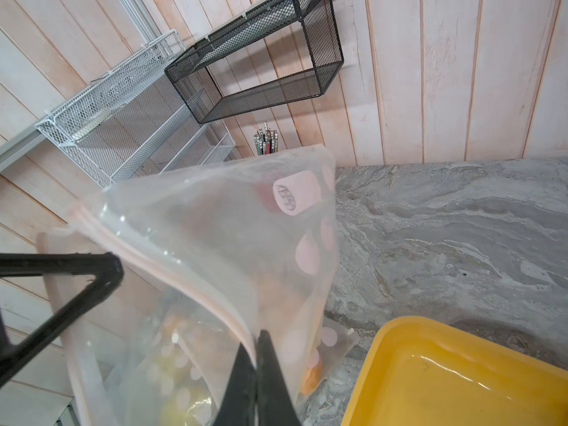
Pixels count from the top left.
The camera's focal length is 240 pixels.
Q: Find the difference in distance from the camera, the spot at (x=33, y=99) versus the spot at (x=247, y=343).
Options: 33 cm | 55 cm | 20 cm
A: 33 cm
Q: What margin of depth does the spot at (x=247, y=93) have over the spot at (x=533, y=185)?
Options: 30 cm | 11 cm | 18 cm
A: 11 cm
Q: Which sits further from the lens, the spot at (x=329, y=125) or the spot at (x=449, y=235)?
Options: the spot at (x=449, y=235) | the spot at (x=329, y=125)
A: the spot at (x=329, y=125)
Q: Checking: how far is the spot at (x=434, y=229) from my camera right now?
Options: 16 cm | 32 cm | 46 cm | 23 cm
A: 46 cm
